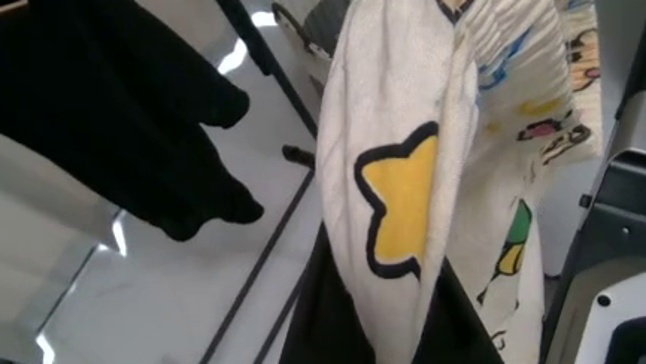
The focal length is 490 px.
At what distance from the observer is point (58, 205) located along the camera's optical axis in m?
1.395

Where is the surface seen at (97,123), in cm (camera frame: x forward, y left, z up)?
(71.8, 33.1, 8.6)

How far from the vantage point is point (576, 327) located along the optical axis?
0.288m

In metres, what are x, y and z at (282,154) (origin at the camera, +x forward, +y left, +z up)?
(1.516, 0.124, 0.083)

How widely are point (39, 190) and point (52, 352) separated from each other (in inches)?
19.92

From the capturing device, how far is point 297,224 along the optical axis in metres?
1.376

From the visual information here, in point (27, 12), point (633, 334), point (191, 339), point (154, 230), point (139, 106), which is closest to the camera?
point (633, 334)

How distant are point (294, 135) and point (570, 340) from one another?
4.309 ft

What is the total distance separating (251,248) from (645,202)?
3.815 ft

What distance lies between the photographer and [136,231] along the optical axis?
1559 millimetres

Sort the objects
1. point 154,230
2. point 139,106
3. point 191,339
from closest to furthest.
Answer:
point 139,106, point 191,339, point 154,230

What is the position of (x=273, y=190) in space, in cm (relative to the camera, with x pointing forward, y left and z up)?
(147.1, 14.8, -2.8)

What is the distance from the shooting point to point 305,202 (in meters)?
1.404

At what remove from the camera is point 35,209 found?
4.413 feet

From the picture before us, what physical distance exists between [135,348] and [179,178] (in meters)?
0.749

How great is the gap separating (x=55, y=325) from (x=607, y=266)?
160.1 cm

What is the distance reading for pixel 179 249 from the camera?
4.803 ft

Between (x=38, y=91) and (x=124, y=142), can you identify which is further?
(x=124, y=142)

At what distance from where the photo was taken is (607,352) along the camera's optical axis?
276 millimetres

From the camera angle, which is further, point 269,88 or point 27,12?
point 269,88

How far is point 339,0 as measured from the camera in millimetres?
1377

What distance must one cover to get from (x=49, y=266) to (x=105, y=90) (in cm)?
102.3

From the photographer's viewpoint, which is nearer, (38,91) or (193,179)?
(38,91)
